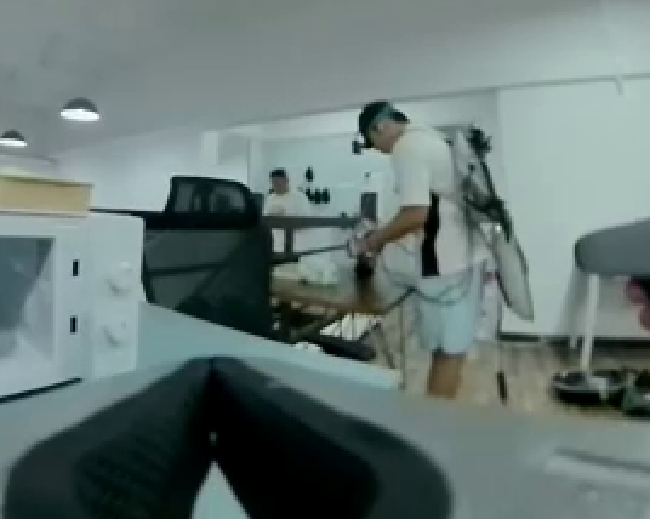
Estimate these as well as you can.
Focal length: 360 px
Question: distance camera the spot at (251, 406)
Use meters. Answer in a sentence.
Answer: In camera coordinates, the spot at (251, 406) has a depth of 0.10 m.

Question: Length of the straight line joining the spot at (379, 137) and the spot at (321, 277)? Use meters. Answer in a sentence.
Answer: From the spot at (379, 137) to the spot at (321, 277) it is 0.72 m.

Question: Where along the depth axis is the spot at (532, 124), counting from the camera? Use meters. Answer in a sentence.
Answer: The spot at (532, 124) is at a depth of 3.11 m.

